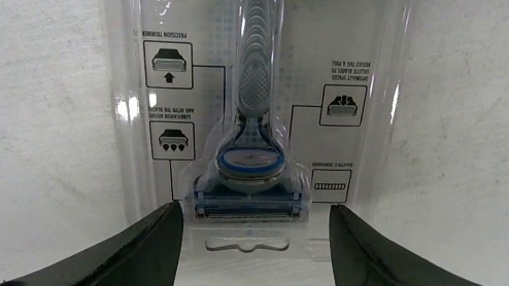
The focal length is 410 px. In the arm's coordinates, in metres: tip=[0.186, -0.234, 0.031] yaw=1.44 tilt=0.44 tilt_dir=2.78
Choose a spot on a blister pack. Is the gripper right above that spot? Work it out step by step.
Blister pack: pixel (256, 26)
Where the gripper would land: (257, 210)
Offset right in the picture ≈ 0.001 m
Offset up in the picture ≈ 0.064 m
Picture right, in the arm's axes = (cos(yaw), sin(yaw)) = (cos(1.44), sin(1.44)) = (0.130, 0.991)
Picture up, in the arm's axes = (-sin(yaw), cos(yaw)) = (-0.991, 0.130)
Move = offset right · picture right + offset up · picture up = 0.001 · (0.130, 0.991) + 0.064 · (-0.991, 0.130) = (-0.063, 0.009) m
Target = tip + move = (0.186, -0.234) + (-0.063, 0.009) = (0.123, -0.225) m
Length of the move = √((-0.063)² + 0.009²) = 0.064 m
Lined up (within 0.02 m)? 0.064 ≥ 0.02, so no
